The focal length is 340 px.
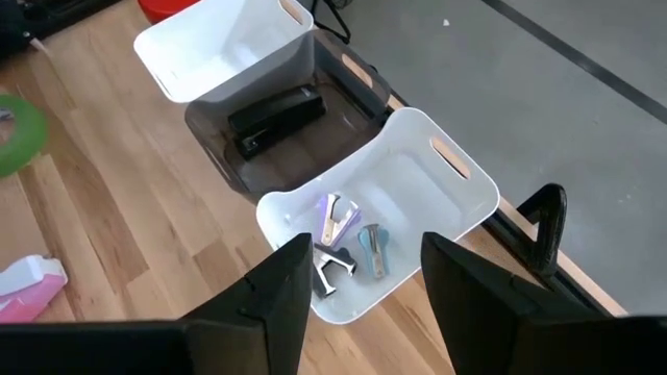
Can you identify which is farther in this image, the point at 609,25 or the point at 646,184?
the point at 609,25

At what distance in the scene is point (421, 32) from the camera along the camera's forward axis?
1684 mm

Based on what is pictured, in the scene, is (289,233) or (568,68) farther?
(568,68)

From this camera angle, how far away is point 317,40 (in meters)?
0.412

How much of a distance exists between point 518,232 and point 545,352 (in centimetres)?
33.8

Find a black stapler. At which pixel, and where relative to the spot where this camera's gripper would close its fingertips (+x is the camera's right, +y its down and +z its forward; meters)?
(276, 117), offset (-0.085, -0.102, 0.288)

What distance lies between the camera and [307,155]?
1.383 ft

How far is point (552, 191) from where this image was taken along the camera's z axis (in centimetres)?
34.8

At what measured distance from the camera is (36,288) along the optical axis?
0.345 metres

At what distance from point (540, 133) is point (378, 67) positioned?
77.0 centimetres

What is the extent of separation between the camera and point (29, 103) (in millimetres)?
484

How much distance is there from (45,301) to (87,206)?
11.4cm

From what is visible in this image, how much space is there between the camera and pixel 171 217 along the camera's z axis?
40.2 cm

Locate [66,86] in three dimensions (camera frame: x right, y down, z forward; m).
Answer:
(-0.410, -0.151, 0.498)

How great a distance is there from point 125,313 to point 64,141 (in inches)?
10.49

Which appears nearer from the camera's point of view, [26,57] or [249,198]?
[249,198]

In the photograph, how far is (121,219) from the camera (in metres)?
0.404

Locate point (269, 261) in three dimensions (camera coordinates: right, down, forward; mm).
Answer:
(-17, 18, 83)
